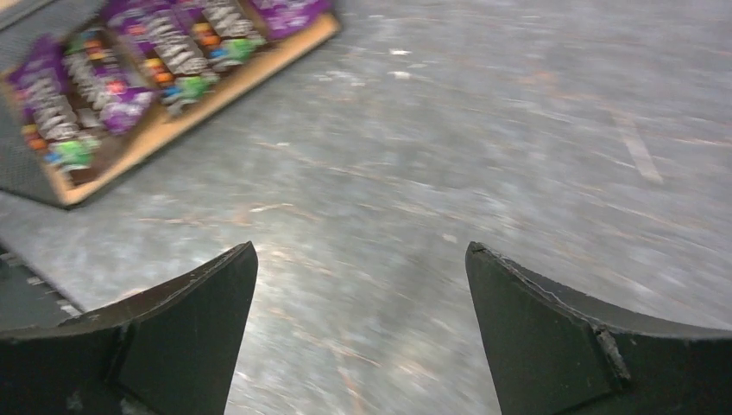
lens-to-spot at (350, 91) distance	348 millimetres.
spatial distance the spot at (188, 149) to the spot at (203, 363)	282 millimetres.
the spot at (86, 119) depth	310 millimetres.
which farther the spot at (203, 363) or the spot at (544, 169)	The spot at (544, 169).
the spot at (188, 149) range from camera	339 millimetres.
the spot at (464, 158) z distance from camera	331 millimetres.
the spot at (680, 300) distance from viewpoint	300 millimetres.
